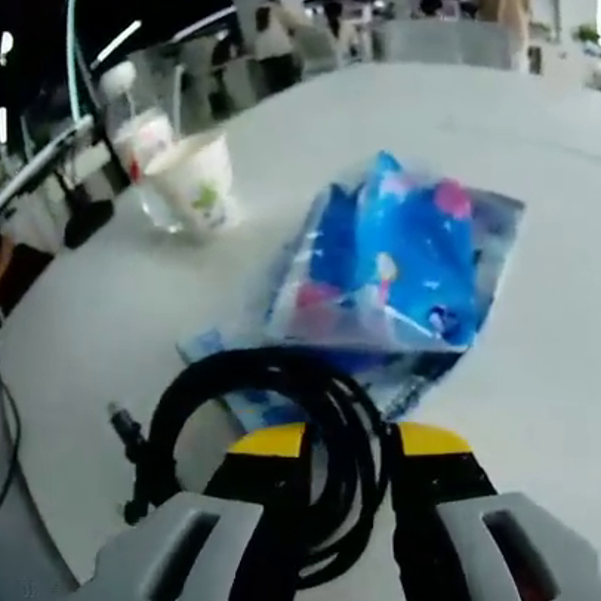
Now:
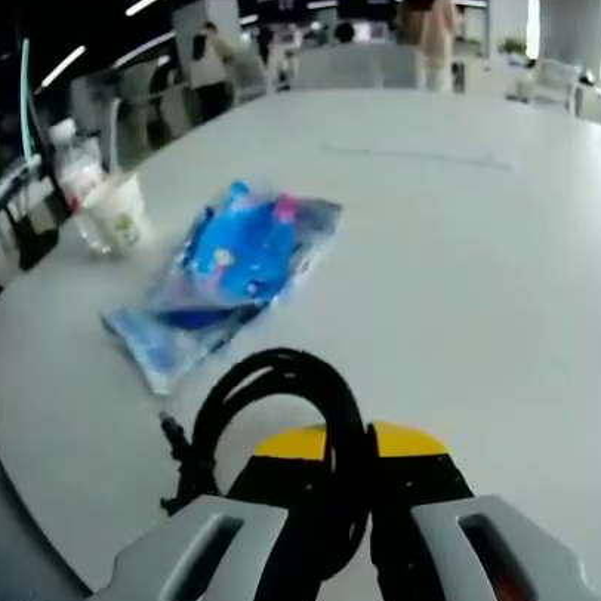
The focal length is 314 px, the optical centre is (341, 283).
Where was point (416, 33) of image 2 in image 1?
[493, 13]
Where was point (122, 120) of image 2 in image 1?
[184, 90]
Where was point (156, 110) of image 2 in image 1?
[218, 82]
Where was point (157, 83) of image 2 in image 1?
[219, 56]
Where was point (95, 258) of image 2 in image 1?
[159, 239]
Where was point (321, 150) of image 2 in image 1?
[447, 125]
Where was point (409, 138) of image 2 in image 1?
[538, 124]
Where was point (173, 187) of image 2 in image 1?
[262, 155]
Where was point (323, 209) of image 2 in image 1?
[502, 206]
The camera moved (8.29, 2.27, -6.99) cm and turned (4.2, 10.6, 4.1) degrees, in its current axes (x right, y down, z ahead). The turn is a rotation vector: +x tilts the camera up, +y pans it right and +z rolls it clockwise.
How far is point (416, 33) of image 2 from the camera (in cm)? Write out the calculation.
Match in image 1: (493, 13)
Lens distortion: too large to triangulate
Depth ≈ 187.0 cm
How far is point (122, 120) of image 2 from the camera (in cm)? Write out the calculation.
Match in image 1: (184, 90)
Lens distortion: too large to triangulate
Depth ≈ 333.7 cm
